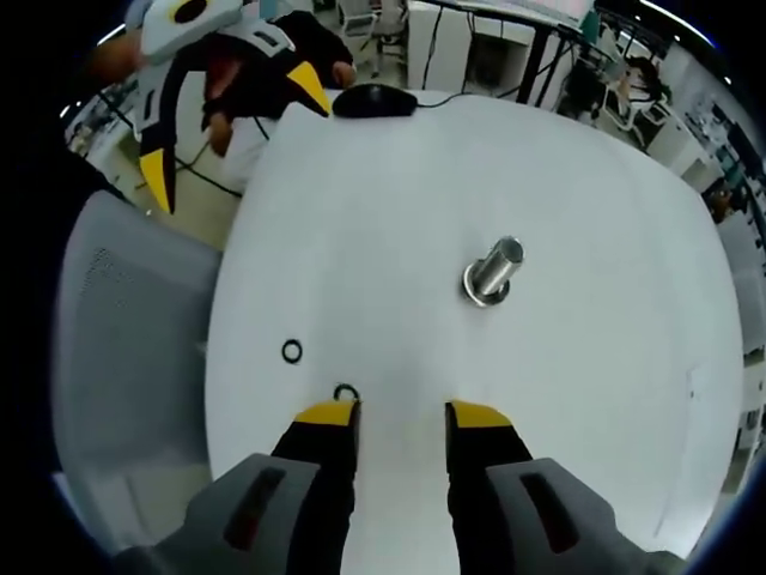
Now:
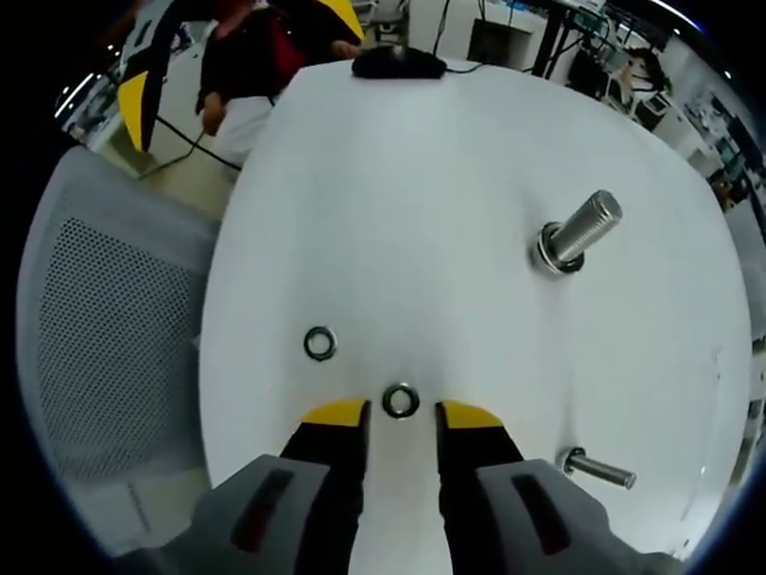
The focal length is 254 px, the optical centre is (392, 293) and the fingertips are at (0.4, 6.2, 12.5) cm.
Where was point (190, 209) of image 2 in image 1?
[198, 241]
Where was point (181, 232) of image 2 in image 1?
[189, 261]
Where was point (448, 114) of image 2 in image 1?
[416, 151]
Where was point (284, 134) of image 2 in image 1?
[275, 172]
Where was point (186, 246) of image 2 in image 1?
[193, 272]
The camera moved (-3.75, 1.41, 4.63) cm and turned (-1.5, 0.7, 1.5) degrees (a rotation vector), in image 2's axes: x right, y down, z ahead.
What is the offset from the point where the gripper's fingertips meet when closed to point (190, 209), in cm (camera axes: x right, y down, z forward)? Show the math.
In image 1: (198, 241)
Lens distortion: too large to triangulate
Depth ≈ 14.6 cm
Right of the camera ≈ -15.9 cm
Down from the camera ≈ -6.7 cm
Offset = (right, down, depth) - fingertips = (-15.9, -6.7, 14.6) - (0.4, 6.2, 12.5) = (-16.3, -12.9, 2.1) cm
Is that point where the fingertips would close? no
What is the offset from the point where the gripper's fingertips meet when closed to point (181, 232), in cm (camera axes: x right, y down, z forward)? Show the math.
In image 1: (189, 261)
Lens distortion: too large to triangulate
Depth ≈ 14.0 cm
Right of the camera ≈ -16.1 cm
Down from the camera ≈ -4.6 cm
Offset = (right, down, depth) - fingertips = (-16.1, -4.6, 14.0) - (0.4, 6.2, 12.5) = (-16.5, -10.8, 1.5) cm
Is that point where the fingertips would close? no
